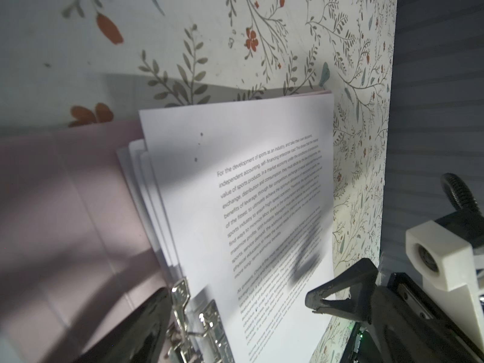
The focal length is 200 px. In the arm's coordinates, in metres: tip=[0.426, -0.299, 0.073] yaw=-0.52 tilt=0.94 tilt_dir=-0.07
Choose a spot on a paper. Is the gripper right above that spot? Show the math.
Paper: at (243, 158)
Spot straight below the gripper: (203, 263)
Gap right in the image ~ 0.033 m
Gap up in the image ~ 0.061 m
Image right, in the arm's axes = (cos(yaw), sin(yaw)) = (cos(-0.52), sin(-0.52)) = (0.868, -0.497)
Image up, in the arm's axes = (-sin(yaw), cos(yaw)) = (0.497, 0.868)
Move = gap right * image right + gap up * image up = 0.033 * (0.868, -0.497) + 0.061 * (0.497, 0.868) = (0.059, 0.037) m
Target = tip + move = (0.426, -0.299) + (0.059, 0.037) = (0.485, -0.262) m
Distance to move = sqrt(0.059**2 + 0.037**2) = 0.070 m
Lined up (within 0.02 m)? 0.070 >= 0.02, so no
